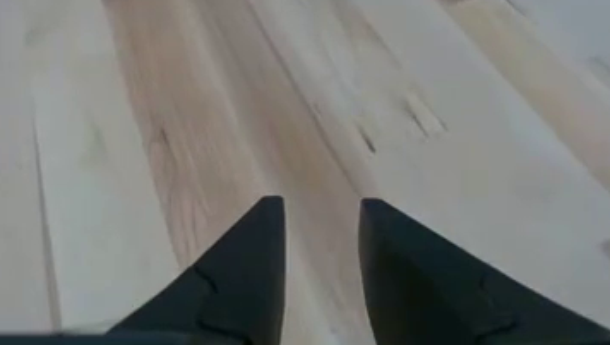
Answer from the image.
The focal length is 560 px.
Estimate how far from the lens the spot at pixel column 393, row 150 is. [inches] 9.5 in
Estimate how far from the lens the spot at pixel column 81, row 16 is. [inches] 11.0 in
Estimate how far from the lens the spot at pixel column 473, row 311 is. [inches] 2.6 in
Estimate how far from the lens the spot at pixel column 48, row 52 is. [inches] 10.3 in
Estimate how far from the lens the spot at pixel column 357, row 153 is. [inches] 9.4 in
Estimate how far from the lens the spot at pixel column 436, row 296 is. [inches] 2.8 in
